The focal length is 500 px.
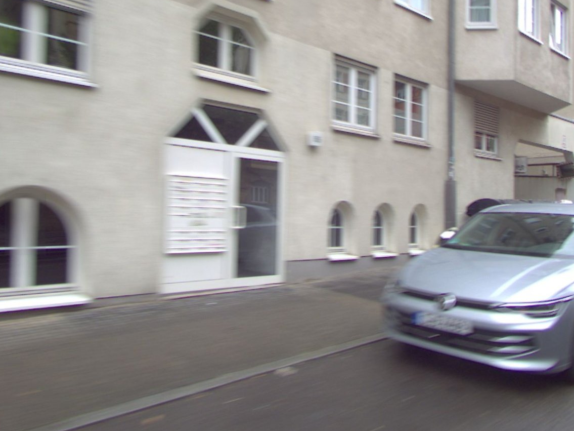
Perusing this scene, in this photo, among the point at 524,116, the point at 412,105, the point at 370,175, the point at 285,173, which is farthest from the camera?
the point at 524,116

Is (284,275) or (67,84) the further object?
(284,275)

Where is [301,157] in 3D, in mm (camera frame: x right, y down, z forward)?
(238, -926, 8366)

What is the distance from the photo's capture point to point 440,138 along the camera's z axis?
11063 millimetres

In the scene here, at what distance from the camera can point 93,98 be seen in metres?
6.07

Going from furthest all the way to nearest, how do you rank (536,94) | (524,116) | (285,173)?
(524,116) > (536,94) > (285,173)

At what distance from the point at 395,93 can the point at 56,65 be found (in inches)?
287

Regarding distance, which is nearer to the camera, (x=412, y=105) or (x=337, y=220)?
(x=337, y=220)

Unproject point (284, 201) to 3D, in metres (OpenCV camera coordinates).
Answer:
(-0.03, -0.23, 8.19)

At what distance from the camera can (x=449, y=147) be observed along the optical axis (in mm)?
11288

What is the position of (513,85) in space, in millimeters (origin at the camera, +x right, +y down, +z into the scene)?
(5443, -2990, 12030)

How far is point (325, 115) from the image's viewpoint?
8.69 meters

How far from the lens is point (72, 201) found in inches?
235

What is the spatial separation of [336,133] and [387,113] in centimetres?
154

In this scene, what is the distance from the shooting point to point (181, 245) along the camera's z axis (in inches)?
274

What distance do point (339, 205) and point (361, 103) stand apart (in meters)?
2.05

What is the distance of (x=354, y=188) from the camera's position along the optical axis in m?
9.23

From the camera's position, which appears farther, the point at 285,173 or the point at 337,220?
the point at 337,220

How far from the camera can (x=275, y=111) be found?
7980 mm

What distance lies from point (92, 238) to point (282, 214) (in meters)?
3.11

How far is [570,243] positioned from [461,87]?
262 inches

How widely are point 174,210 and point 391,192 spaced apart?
4772 mm

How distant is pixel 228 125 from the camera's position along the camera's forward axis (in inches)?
393
